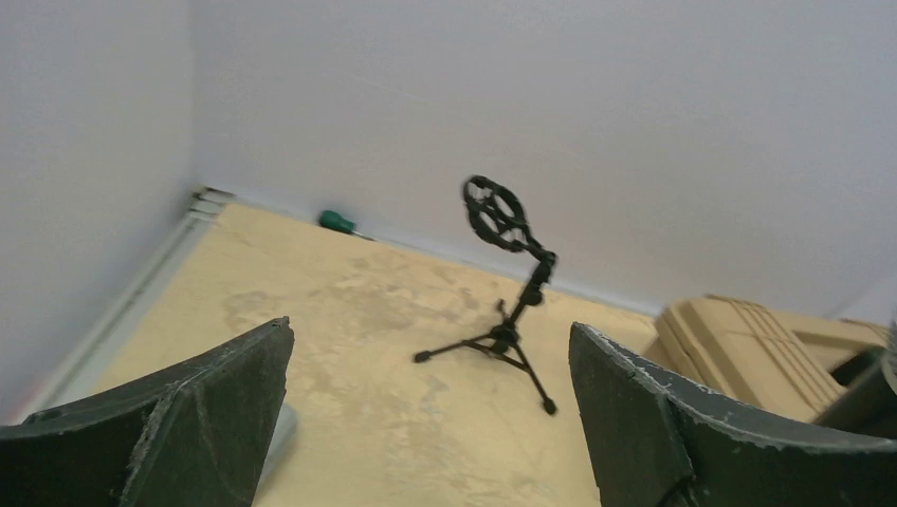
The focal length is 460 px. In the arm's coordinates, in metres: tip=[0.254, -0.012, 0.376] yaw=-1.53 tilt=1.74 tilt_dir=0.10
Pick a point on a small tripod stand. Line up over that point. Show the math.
Small tripod stand: pixel (499, 227)
Going straight down, the gripper lands: below the image
Gap right in the image: about 0.110 m
Gap up in the image: about 0.320 m
Image right, in the arm's axes = (cos(yaw), sin(yaw)) = (cos(-1.53), sin(-1.53)) = (0.041, -0.999)
Image up, in the arm's axes = (-sin(yaw), cos(yaw)) = (0.999, 0.041)
Move = gap right * image right + gap up * image up = 0.110 * (0.041, -0.999) + 0.320 * (0.999, 0.041) = (0.324, -0.097) m
Target = tip + move = (0.254, -0.012) + (0.324, -0.097) = (0.578, -0.109) m
Distance to move = sqrt(0.324^2 + (-0.097)^2) = 0.338 m
Lined up already (within 0.02 m)? 0.338 >= 0.02, so no
